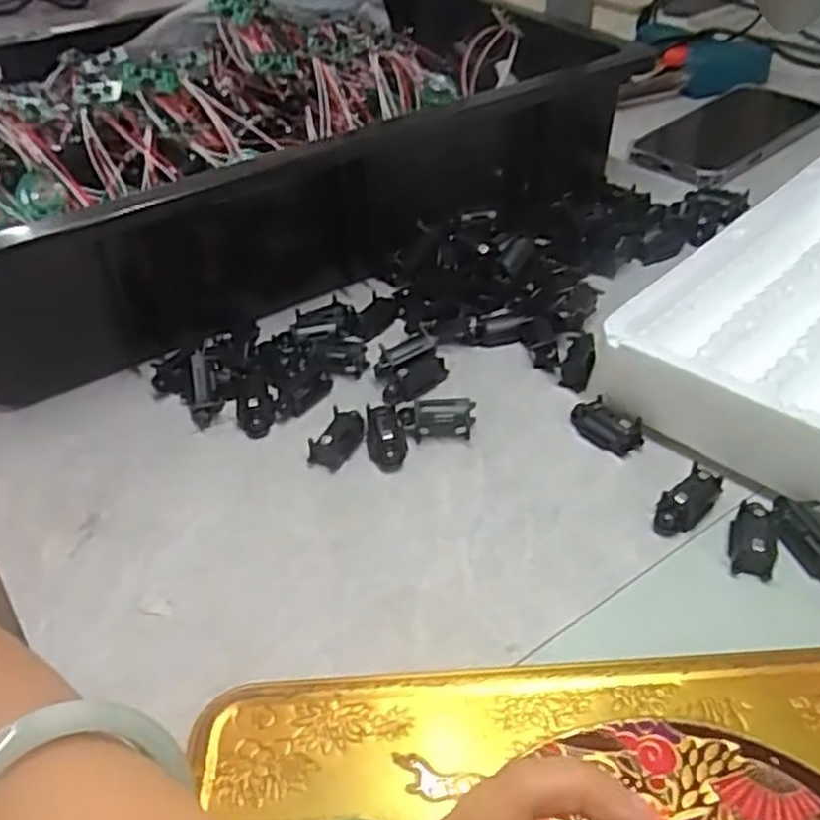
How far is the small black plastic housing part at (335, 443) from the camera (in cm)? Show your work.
Endpoints: (355, 410), (312, 466)
Real size: about 3.3 cm
Size in pixels = sqrt((355 - 312)^2 + (466 - 410)^2) = 71 px
Focal length: about 780 px
Distance = focal length * real size / size in pixels = 780 * 3.3 / 71 = 36.3 cm
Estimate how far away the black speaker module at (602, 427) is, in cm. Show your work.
Endpoints: (574, 407), (641, 446)
Real size: about 3.6 cm
Size in pixels = sqrt((641 - 574)^2 + (446 - 407)^2) = 78 px
Distance = focal length * real size / size in pixels = 780 * 3.6 / 78 = 36.0 cm
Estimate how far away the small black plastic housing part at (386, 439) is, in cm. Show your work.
Endpoints: (381, 405), (391, 473)
Real size: about 3.2 cm
Size in pixels = sqrt((391 - 381)^2 + (473 - 405)^2) = 69 px
Distance = focal length * real size / size in pixels = 780 * 3.2 / 69 = 36.2 cm
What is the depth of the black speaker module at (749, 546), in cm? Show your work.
Endpoints: (758, 502), (749, 576)
Real size: about 3.0 cm
Size in pixels = sqrt((758 - 749)^2 + (576 - 502)^2) = 75 px
Distance = focal length * real size / size in pixels = 780 * 3.0 / 75 = 31.2 cm
